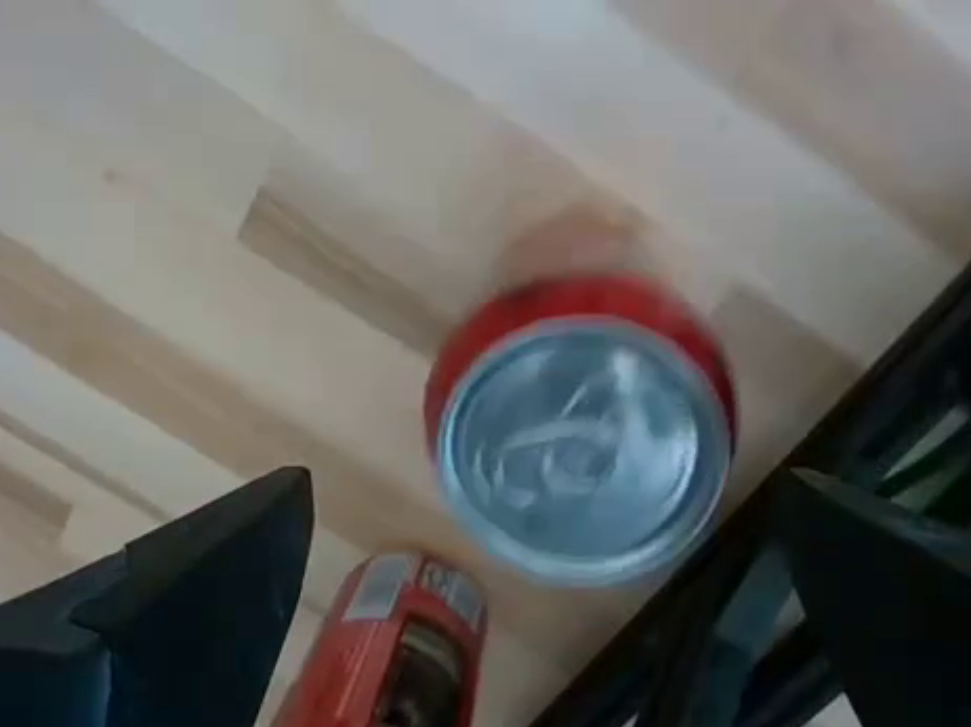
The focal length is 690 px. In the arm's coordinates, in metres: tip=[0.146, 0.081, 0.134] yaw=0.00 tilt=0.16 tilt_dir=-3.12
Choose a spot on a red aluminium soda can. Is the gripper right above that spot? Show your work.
Red aluminium soda can: pixel (585, 438)
Going straight down, the gripper lands at: (550, 448)
Error right in the image ≈ 0.006 m
Error up in the image ≈ 0.002 m
Image right, in the arm's axes = (cos(yaw), sin(yaw)) = (cos(0.00), sin(0.00)) = (1.000, 0.000)
Image up, in the arm's axes = (-sin(yaw), cos(yaw)) = (0.000, 1.000)
Move = error right × image right + error up × image up = 0.006 × (1.000, 0.000) + 0.002 × (0.000, 1.000) = (0.006, 0.002) m
New position = tip + move = (0.146, 0.081) + (0.006, 0.002) = (0.152, 0.083) m
Length of the move = √(0.006² + 0.002²) = 0.006 m
Lined up (within 0.02 m)? 0.006 < 0.02, so yes
